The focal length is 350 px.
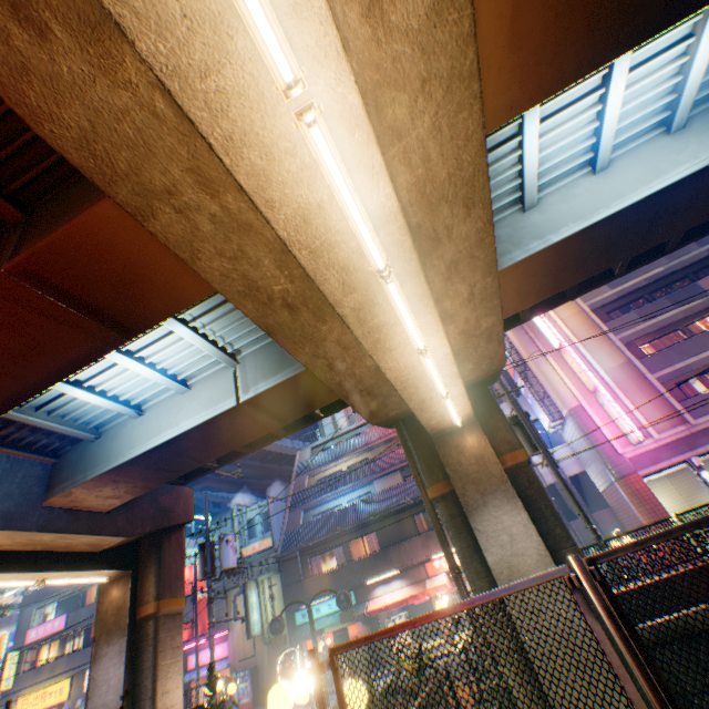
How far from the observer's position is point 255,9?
105 inches

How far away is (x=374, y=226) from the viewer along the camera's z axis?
15.2 ft

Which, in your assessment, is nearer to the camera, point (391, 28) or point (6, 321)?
point (391, 28)

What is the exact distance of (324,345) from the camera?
285 inches

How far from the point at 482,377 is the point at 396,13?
30.4 feet

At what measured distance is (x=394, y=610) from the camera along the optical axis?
81.6 ft

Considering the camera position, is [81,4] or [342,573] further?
[342,573]

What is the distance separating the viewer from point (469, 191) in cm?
535

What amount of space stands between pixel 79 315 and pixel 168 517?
37.4ft

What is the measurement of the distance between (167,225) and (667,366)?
1070 inches

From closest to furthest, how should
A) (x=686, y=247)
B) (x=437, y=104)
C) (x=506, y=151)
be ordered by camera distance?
(x=437, y=104), (x=506, y=151), (x=686, y=247)

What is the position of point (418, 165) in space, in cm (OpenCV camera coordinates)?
(86, -256, 481)

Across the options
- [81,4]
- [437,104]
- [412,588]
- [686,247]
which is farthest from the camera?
[686,247]

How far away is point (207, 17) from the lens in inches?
107

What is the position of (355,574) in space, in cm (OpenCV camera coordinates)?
(3, 1366, 2202)

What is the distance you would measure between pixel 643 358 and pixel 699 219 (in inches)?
646

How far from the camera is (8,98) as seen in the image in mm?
3256

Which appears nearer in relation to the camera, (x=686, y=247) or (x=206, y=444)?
(x=206, y=444)

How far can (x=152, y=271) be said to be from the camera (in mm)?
5840

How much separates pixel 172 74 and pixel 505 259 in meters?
7.43

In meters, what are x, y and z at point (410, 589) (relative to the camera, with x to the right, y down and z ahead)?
(3.34, 14.06, 21.17)

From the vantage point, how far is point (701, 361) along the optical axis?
20.8 meters

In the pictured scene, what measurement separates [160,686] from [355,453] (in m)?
19.7
